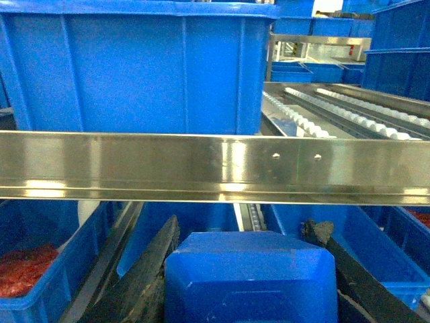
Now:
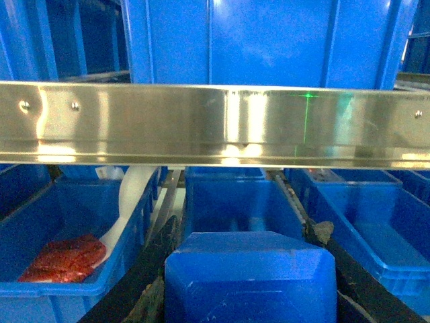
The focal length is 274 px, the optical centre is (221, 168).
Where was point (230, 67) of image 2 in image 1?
[99, 112]
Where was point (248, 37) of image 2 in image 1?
[110, 86]
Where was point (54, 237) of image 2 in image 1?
[13, 248]
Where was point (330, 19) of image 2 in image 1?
[181, 70]
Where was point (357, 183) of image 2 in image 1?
hidden
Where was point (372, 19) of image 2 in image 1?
[220, 70]
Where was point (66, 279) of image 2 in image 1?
[13, 290]
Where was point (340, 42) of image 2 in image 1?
[195, 90]
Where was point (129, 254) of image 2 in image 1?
[75, 265]
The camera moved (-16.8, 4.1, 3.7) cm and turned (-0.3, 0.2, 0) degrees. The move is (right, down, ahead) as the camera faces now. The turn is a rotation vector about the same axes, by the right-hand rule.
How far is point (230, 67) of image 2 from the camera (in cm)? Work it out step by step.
Same point in image 1: (99, 112)
Lens distortion: small
Corrected for the turn = (99, 112) rotated by (0.3, -0.2, 0) degrees = (98, 110)
Parallax in x = 98 − 230 = -132 px
Pixels from centre = 98 − 221 = -123 px
Depth = (focal length × move right − pixels from centre × move ahead) ÷ parallax = (274 × (-16.8) − (-123) × 3.7) ÷ (-132) = (-4603.2 − (-455.1)) ÷ (-132) = -4148.1 ÷ (-132) = 31.4 cm
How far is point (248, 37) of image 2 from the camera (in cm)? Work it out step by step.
Same point in image 1: (110, 86)
Lens distortion: small
Corrected for the turn = (110, 86) rotated by (0.3, -0.2, 0) degrees = (109, 84)
Parallax in x = 109 − 248 = -139 px
Pixels from centre = 109 − 221 = -112 px
Depth = (focal length × move right − pixels from centre × move ahead) ÷ parallax = (274 × (-16.8) − (-112) × 3.7) ÷ (-139) = (-4603.2 − (-414.4)) ÷ (-139) = -4188.8 ÷ (-139) = 30.1 cm
